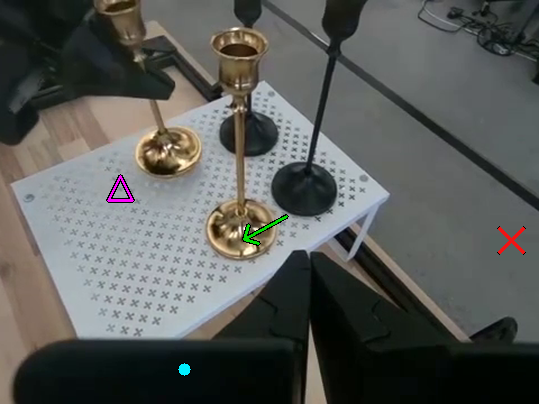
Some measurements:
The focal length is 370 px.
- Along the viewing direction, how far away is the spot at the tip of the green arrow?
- Maybe 13 inches.
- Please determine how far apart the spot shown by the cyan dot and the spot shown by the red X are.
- I'd say 73 inches.
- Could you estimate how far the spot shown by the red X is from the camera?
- Its depth is about 61 inches.
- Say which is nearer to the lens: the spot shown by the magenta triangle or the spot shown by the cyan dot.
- It looks like the spot shown by the cyan dot is nearer.
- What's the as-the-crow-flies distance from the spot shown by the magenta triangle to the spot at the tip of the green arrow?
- Estimated: 6 inches.
